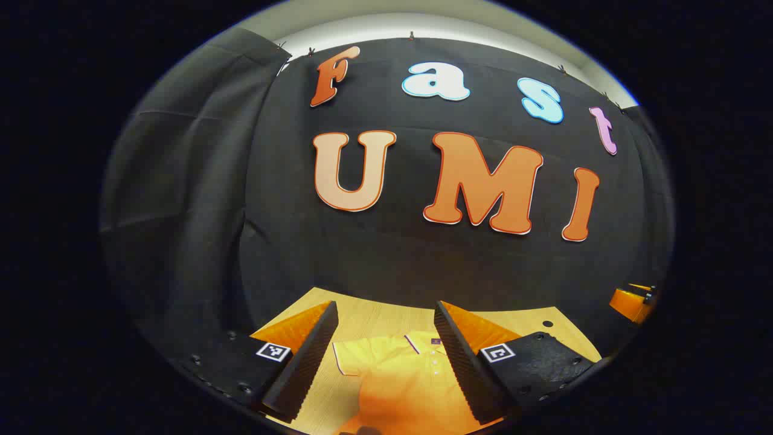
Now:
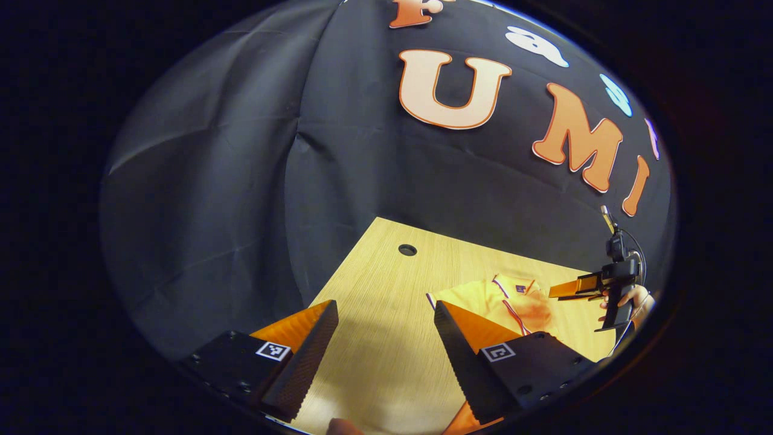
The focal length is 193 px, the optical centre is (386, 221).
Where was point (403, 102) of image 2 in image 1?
[317, 190]
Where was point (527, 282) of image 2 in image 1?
hidden
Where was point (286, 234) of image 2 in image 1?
[245, 297]
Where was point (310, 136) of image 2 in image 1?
[252, 222]
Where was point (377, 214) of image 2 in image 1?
[313, 285]
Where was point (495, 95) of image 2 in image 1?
[382, 170]
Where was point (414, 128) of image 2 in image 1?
[330, 212]
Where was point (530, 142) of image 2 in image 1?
[421, 209]
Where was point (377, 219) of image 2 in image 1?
[313, 288]
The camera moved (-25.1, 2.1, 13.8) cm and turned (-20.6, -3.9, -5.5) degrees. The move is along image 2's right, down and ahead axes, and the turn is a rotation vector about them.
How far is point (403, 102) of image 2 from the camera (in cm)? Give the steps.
Same point in image 1: (317, 190)
Lens distortion: too large to triangulate
Estimated depth ≈ 50.6 cm
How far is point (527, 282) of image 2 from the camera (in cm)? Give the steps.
Same point in image 1: hidden, so can't triangulate
Estimated depth ≈ 48.1 cm
